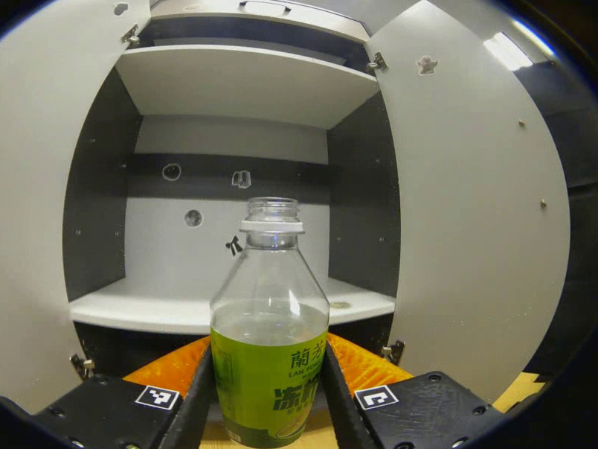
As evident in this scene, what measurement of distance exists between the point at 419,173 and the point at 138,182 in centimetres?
51.5

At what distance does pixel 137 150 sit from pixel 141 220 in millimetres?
180

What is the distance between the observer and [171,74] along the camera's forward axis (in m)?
0.29

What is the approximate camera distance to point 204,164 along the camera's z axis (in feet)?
1.55

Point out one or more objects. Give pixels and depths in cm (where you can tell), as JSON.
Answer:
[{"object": "clear capless bottle", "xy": [270, 330]}, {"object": "open cabinet", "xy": [181, 260], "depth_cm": 45.6}]

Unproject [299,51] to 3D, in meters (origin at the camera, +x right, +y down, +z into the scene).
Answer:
(0.015, -0.441, 0.406)

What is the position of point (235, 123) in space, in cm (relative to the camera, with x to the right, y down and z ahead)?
(-14.0, -26.6, 49.6)

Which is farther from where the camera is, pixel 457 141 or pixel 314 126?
pixel 314 126

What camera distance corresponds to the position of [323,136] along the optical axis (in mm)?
582

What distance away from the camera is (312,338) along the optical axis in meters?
0.09

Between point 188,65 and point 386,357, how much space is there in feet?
2.08

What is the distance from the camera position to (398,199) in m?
0.35

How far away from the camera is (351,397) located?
0.07 meters

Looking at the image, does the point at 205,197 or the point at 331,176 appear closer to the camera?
the point at 205,197

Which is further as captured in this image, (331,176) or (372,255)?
(331,176)

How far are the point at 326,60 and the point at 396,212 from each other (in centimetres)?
43.1

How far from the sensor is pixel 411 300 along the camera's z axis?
302 millimetres

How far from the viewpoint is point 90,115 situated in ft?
0.60
